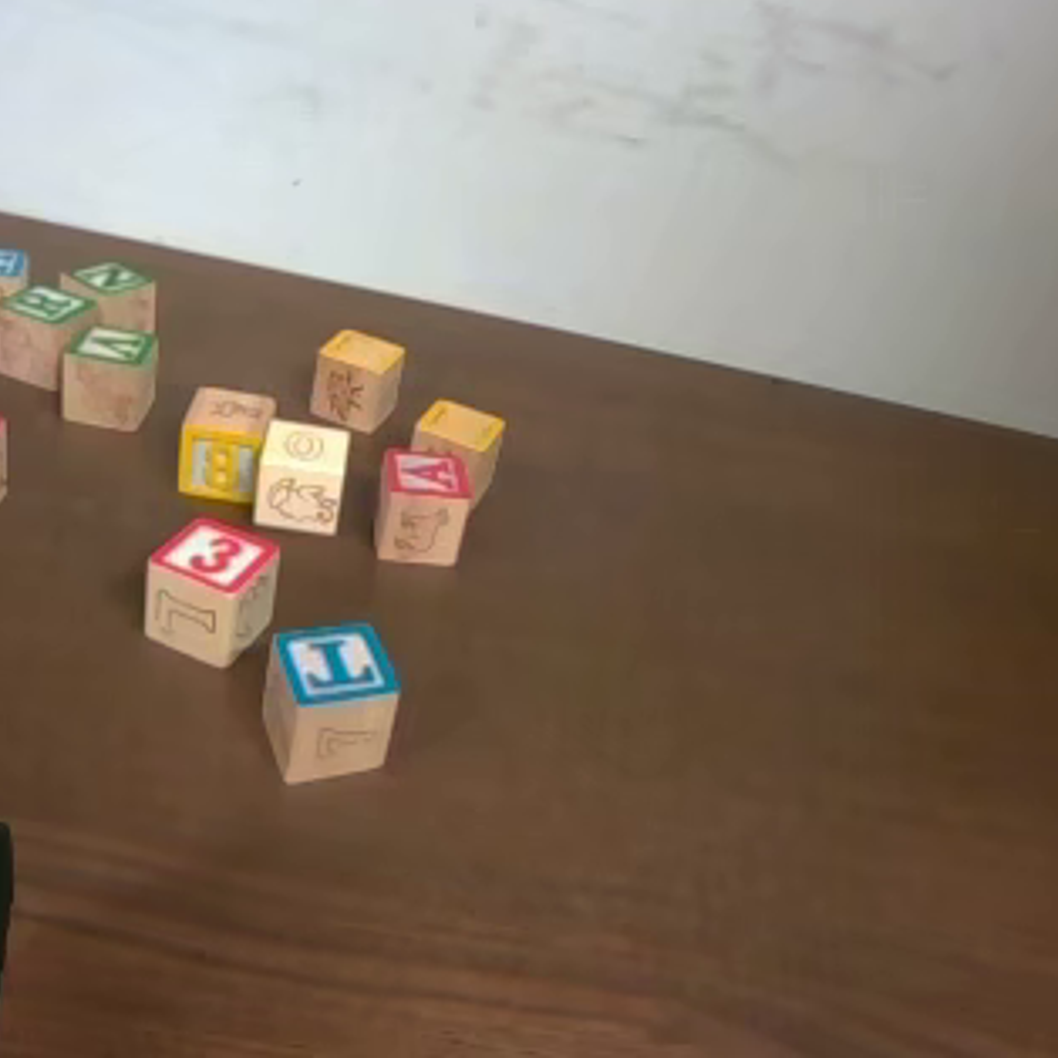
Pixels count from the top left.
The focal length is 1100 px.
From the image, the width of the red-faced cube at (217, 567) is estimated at 3.9 cm.
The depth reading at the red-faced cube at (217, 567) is 33.2 cm.
